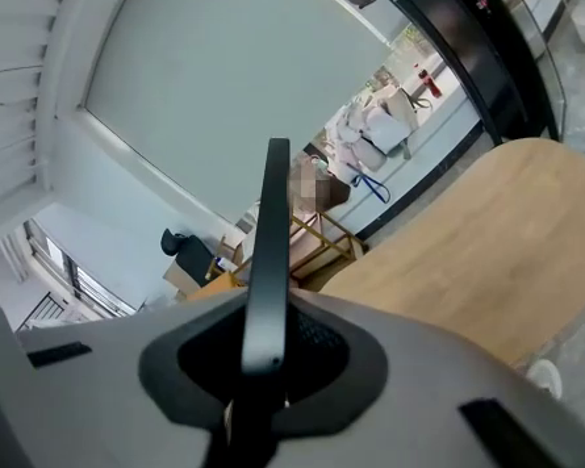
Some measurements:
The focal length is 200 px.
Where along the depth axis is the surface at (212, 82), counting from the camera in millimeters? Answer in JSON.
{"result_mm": 943}
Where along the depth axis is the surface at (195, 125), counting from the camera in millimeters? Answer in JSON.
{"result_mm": 1117}
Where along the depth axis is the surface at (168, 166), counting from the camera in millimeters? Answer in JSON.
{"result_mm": 1315}
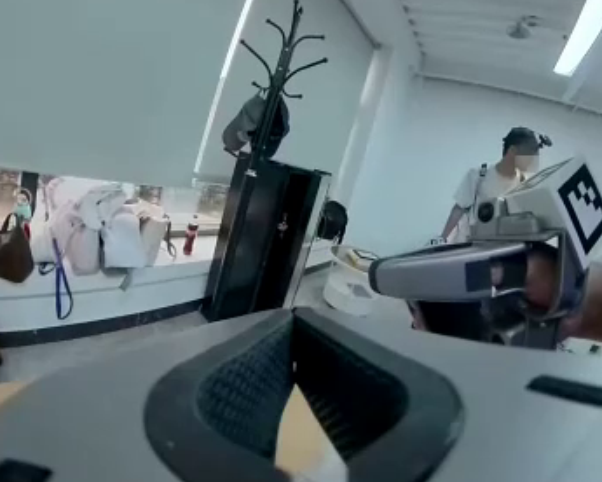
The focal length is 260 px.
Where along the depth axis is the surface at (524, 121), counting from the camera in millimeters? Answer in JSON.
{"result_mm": 2383}
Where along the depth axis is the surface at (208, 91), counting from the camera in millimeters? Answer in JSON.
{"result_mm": 1206}
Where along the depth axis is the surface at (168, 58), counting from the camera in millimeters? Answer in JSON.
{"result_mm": 954}
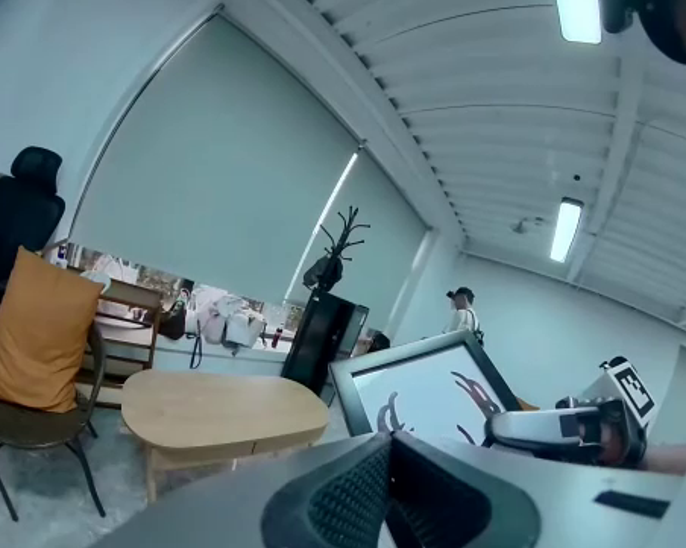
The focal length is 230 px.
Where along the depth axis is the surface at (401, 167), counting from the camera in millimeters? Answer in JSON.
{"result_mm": 2482}
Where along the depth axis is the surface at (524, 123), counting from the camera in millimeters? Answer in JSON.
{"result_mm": 1346}
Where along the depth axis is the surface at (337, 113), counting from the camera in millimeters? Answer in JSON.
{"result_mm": 1980}
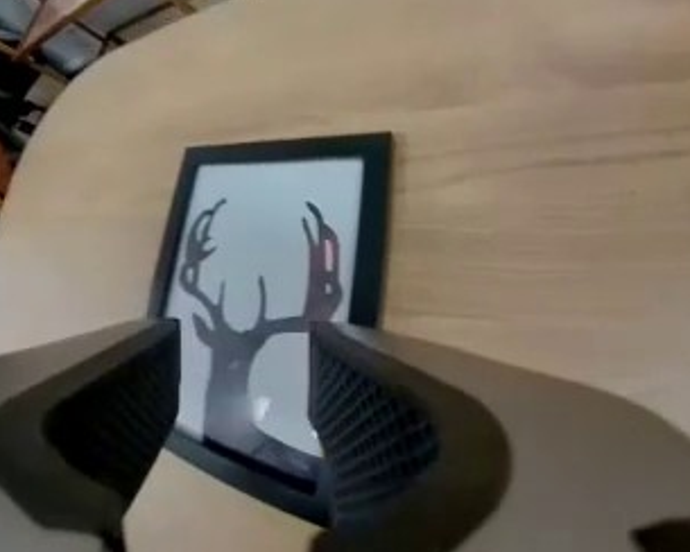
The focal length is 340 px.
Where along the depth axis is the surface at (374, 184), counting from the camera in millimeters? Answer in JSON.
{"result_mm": 188}
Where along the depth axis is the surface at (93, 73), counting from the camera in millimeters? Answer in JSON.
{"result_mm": 316}
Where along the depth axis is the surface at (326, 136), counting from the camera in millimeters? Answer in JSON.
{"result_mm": 200}
